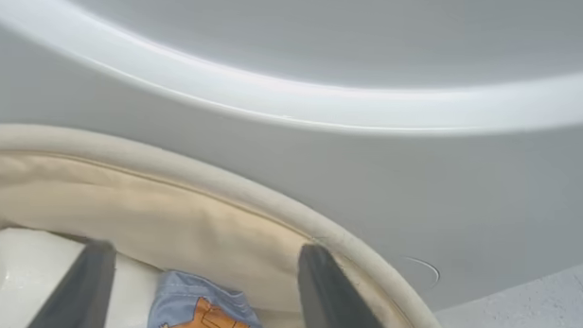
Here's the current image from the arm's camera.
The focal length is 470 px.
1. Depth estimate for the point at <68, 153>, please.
19.8 cm.
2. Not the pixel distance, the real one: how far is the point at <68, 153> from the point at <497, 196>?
21.5 cm.
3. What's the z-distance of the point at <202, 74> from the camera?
19.7 cm.
